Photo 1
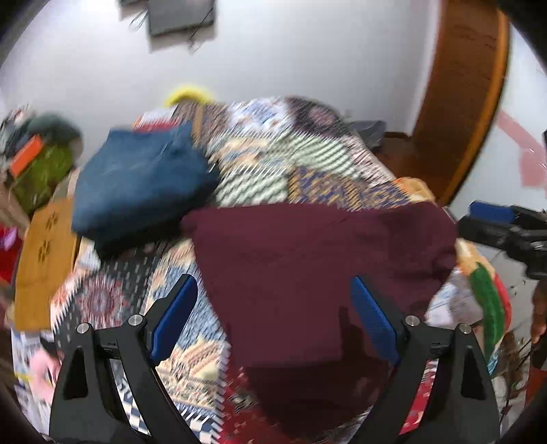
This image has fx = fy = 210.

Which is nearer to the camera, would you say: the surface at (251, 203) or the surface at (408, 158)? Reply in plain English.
The surface at (251, 203).
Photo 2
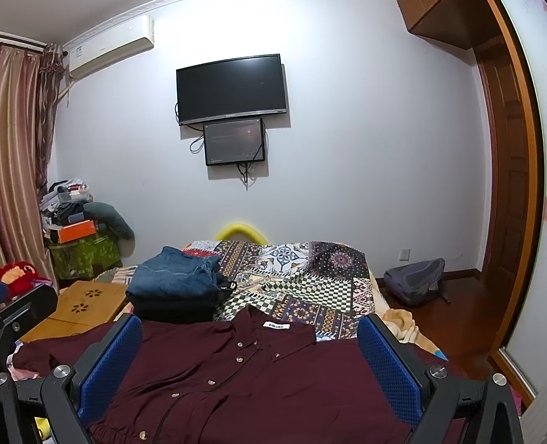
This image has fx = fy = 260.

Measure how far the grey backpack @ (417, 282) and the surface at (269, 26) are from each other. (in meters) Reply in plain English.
The distance is about 2.096 m.
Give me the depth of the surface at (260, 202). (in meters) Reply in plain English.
Looks like 1.790 m.
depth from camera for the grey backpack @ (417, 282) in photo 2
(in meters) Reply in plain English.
Looks like 1.513 m.
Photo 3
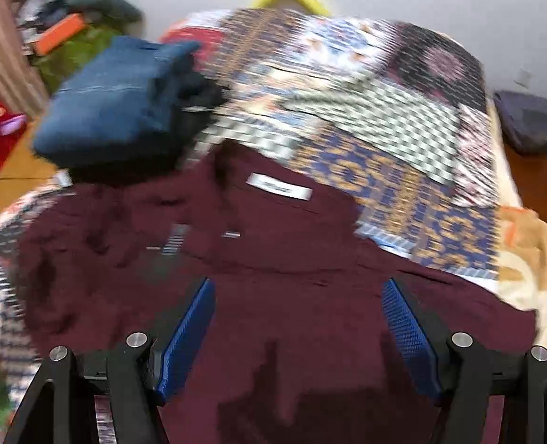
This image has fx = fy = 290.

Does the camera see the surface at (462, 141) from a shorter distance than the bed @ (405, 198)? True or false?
false
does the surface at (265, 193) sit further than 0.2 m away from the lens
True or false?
true
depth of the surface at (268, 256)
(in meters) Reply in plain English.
0.298 m, roughly.
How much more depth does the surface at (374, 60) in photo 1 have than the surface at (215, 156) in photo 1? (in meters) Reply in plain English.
Roughly 0.686 m.
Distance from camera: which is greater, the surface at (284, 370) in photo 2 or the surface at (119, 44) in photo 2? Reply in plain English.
The surface at (119, 44) in photo 2.
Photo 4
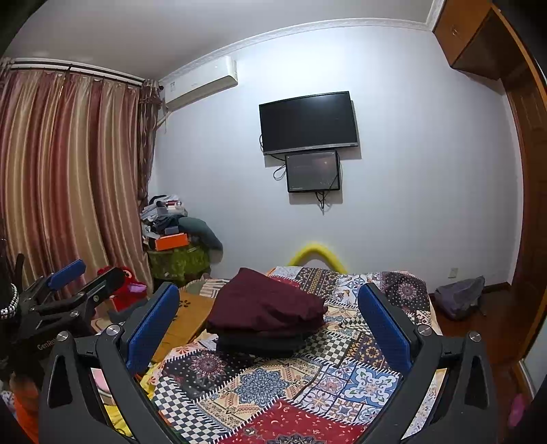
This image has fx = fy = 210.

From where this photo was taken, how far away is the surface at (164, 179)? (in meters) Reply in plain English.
Roughly 2.139 m.
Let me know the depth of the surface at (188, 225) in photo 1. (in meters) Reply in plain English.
It's roughly 0.282 m from the lens.
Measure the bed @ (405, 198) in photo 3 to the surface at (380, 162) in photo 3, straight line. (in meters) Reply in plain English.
0.060 m
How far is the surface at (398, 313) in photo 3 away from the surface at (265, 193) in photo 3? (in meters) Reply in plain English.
Roughly 0.259 m.
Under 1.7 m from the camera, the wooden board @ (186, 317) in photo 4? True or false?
true
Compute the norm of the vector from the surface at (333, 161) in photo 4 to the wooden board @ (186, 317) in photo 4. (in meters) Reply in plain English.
Roughly 1.377 m.
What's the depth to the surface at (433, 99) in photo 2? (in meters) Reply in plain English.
It's 1.561 m away.
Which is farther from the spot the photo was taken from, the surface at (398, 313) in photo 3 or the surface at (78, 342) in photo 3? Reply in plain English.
The surface at (78, 342) in photo 3, I'd say.
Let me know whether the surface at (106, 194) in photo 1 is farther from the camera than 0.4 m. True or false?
false
